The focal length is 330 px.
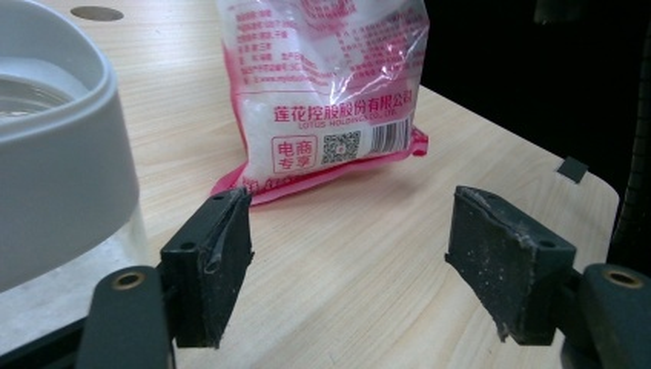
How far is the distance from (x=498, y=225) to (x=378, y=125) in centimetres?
14.6

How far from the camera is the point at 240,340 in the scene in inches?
5.47

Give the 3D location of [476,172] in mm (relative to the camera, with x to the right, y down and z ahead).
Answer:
(130, -10, 286)

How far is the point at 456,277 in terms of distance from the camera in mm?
192

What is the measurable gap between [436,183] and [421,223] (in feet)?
0.17

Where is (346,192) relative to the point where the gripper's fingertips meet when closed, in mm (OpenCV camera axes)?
(4, -2, 114)

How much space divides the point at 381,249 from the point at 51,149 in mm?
162

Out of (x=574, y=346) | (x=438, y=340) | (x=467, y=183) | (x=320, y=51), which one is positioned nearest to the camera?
(x=574, y=346)

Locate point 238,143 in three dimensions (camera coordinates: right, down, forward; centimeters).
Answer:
(-6.4, -3.0, 24.4)

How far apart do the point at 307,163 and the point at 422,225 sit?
86mm

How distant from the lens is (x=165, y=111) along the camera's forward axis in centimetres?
25.3

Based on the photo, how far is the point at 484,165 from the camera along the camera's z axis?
0.982 feet

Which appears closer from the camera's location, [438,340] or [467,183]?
[438,340]

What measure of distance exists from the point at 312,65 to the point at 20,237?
6.58 inches

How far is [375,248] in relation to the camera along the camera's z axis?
195 mm

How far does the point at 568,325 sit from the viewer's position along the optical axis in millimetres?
66

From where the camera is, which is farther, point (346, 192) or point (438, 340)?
point (346, 192)

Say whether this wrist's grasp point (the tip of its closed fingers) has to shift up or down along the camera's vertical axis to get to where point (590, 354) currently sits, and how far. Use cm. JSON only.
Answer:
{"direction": "down", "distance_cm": 2.3}

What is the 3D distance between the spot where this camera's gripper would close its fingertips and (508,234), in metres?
0.05

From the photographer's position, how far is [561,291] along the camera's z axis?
0.223 feet

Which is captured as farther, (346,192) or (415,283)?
(346,192)

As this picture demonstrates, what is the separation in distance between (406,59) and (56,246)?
8.00 inches

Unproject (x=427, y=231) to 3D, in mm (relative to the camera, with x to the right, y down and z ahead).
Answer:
(66, 30, 217)

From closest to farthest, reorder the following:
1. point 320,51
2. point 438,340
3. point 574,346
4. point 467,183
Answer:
point 574,346
point 438,340
point 320,51
point 467,183

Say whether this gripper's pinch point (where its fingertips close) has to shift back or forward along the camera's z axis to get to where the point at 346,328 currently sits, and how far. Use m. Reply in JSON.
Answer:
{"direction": "forward", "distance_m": 0.040}

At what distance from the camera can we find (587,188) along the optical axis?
307 millimetres

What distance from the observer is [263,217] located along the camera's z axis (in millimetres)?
194
